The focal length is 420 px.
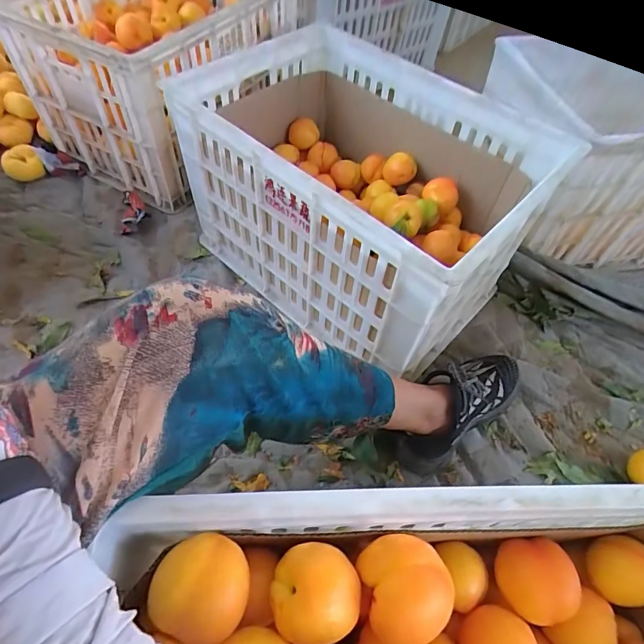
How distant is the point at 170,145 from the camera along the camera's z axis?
2.540ft

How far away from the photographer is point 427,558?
32.0cm

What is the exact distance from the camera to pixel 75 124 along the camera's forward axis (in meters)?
0.819

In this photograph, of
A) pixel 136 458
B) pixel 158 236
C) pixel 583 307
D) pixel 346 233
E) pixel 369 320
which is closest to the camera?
pixel 136 458

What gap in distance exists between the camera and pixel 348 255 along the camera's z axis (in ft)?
1.753

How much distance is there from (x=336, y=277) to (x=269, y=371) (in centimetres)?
27.5

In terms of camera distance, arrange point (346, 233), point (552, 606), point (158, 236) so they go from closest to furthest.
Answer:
point (552, 606), point (346, 233), point (158, 236)

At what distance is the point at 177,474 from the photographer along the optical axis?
307mm

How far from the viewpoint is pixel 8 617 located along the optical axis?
0.652ft

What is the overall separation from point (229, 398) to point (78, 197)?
0.794 m

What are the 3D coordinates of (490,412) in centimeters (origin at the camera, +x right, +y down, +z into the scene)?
(24.8, 13.3, 61.7)

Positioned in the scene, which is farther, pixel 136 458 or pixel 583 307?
pixel 583 307

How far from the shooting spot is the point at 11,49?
2.551 ft

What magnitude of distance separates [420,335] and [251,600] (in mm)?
327

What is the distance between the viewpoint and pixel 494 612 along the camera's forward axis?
1.180 feet

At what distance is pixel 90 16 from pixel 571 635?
1233 millimetres

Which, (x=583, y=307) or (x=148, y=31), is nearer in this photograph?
(x=583, y=307)

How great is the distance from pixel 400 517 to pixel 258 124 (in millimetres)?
793

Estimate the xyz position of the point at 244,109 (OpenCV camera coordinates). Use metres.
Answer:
(-0.145, -0.399, 0.787)

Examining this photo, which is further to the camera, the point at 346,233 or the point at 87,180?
the point at 87,180

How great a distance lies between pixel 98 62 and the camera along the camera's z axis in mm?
677

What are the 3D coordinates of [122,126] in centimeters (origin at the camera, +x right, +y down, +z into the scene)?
(-36.1, -35.4, 75.9)

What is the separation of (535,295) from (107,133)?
848 millimetres
